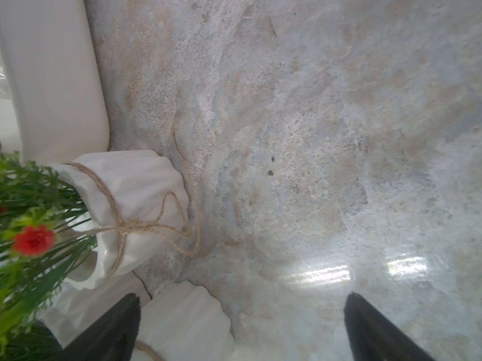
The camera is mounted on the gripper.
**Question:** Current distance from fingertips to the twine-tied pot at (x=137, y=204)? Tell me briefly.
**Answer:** It measures 109 mm.

